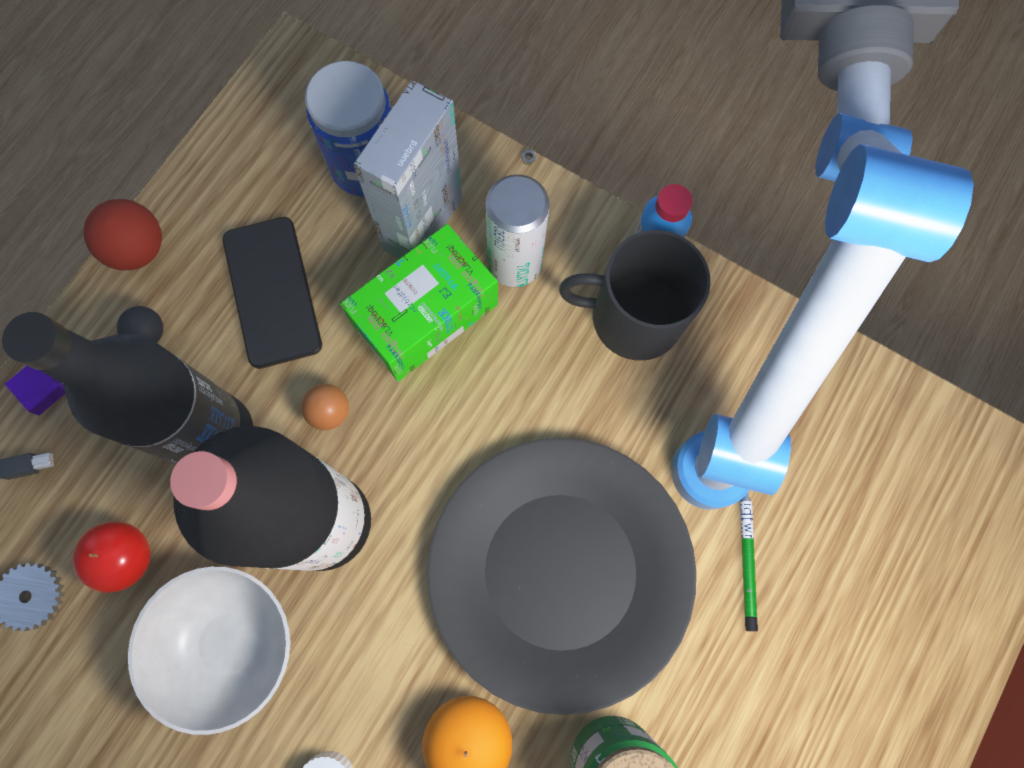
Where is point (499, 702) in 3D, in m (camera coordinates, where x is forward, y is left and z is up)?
(0.696, 0.011, -0.276)

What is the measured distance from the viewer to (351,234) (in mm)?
798

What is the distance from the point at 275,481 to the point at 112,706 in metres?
0.367

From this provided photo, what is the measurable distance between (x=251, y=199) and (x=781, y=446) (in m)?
0.555

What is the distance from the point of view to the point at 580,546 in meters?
0.725

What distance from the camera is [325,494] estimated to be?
53.9 centimetres

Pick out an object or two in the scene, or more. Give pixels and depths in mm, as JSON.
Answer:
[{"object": "bottle", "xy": [267, 504], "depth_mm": 470}, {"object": "box", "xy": [412, 170], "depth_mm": 641}]

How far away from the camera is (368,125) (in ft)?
2.281

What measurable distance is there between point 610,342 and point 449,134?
238 millimetres

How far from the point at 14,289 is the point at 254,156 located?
90.5 cm

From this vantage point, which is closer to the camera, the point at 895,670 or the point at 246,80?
the point at 895,670

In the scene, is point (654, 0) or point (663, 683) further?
point (654, 0)

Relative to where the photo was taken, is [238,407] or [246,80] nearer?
[238,407]

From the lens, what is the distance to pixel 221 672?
694 mm

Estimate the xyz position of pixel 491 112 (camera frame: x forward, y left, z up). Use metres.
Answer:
(1.555, 0.040, 0.525)

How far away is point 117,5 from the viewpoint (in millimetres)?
1599

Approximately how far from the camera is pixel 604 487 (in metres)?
0.732

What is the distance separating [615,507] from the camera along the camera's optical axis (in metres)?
0.731
